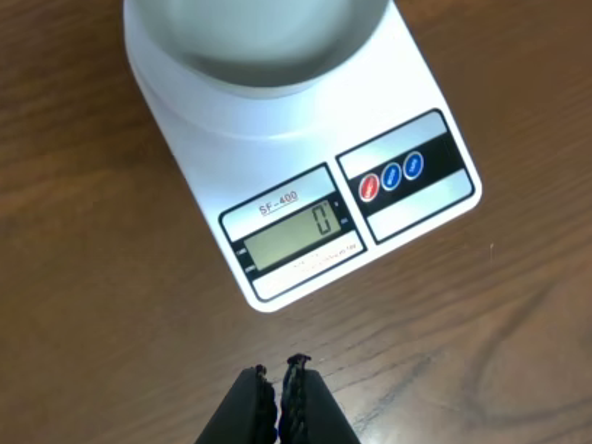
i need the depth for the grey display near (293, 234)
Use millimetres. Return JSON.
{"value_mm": 262}

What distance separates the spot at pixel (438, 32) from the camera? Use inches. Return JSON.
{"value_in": 11.8}

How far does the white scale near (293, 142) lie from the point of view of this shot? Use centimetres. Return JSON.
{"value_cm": 26.1}

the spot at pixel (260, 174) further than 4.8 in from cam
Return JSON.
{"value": true}

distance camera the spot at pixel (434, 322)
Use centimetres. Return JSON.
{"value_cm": 28.3}

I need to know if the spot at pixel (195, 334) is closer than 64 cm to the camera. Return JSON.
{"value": true}

